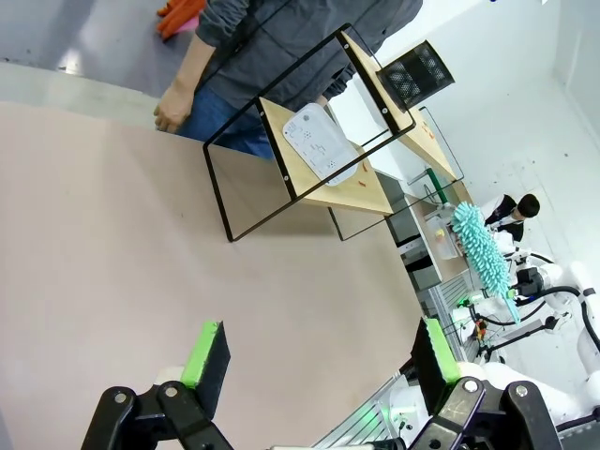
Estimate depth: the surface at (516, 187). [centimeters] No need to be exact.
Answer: Approximately 297 cm.
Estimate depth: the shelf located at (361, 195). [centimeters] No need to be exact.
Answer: Approximately 71 cm.
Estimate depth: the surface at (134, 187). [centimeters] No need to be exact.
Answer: Approximately 47 cm.
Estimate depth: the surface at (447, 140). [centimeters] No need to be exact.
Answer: Approximately 338 cm.
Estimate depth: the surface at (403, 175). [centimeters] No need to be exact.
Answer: Approximately 211 cm.
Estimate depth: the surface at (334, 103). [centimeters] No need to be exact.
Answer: Approximately 142 cm.
